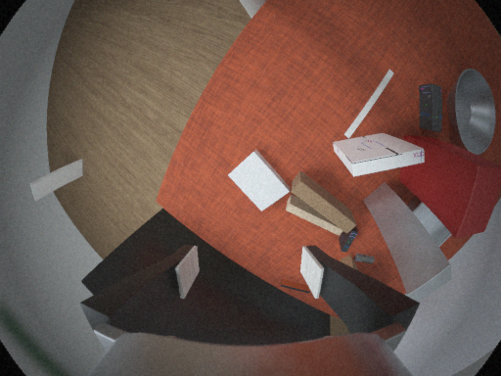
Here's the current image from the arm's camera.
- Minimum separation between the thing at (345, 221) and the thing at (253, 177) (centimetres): 1.4 cm
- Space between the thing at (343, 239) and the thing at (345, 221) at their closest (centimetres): 1.3 cm
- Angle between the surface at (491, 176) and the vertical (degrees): 90 deg
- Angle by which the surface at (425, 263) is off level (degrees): 90 deg
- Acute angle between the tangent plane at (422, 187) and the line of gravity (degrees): 0 deg
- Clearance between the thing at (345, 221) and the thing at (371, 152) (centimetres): 7.1 cm
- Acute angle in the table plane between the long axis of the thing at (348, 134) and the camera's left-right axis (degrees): 59 deg
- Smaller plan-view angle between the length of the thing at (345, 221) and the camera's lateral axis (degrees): 32 deg
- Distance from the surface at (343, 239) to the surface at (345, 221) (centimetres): 7.4 cm
